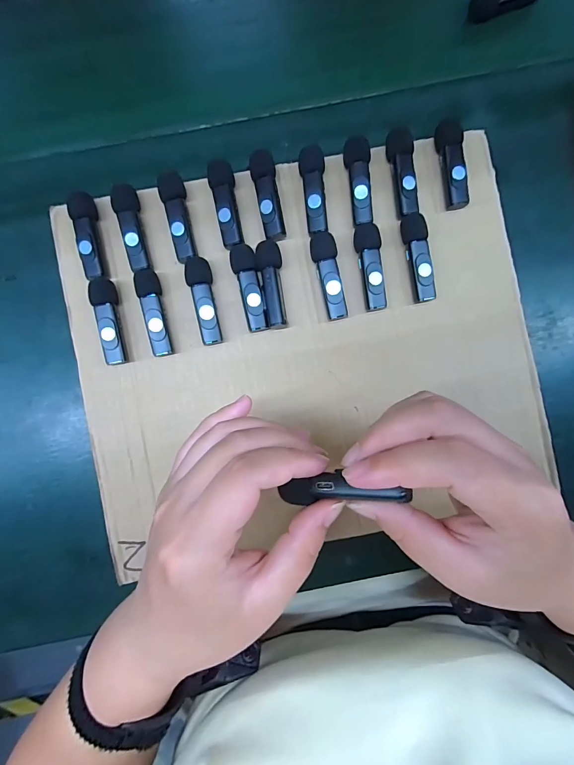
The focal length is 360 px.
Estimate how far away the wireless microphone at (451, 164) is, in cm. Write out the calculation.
Opposite edges: (447, 119), (455, 209)
Physical size across the line of sight: about 7.0 cm
Size in the image = sqrt((455 - 447)^2 + (209 - 119)^2) = 90 px
Depth = focal length * physical size / size in the image = 360 * 7.0 / 90 = 28.0 cm
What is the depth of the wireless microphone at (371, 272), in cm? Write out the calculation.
Opposite edges: (364, 223), (379, 310)
Physical size across the line of sight: about 6.8 cm
Size in the image = sqrt((379 - 364)^2 + (310 - 223)^2) = 88 px
Depth = focal length * physical size / size in the image = 360 * 6.8 / 88 = 27.8 cm
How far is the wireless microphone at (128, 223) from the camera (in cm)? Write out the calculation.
Opposite edges: (119, 184), (144, 269)
Physical size across the line of sight: about 6.7 cm
Size in the image = sqrt((144 - 119)^2 + (269 - 184)^2) = 89 px
Depth = focal length * physical size / size in the image = 360 * 6.7 / 89 = 27.1 cm
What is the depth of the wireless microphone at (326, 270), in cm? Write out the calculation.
Opposite edges: (320, 232), (335, 320)
Physical size across the line of sight: about 6.9 cm
Size in the image = sqrt((335 - 320)^2 + (320 - 232)^2) = 89 px
Depth = focal length * physical size / size in the image = 360 * 6.9 / 89 = 27.9 cm
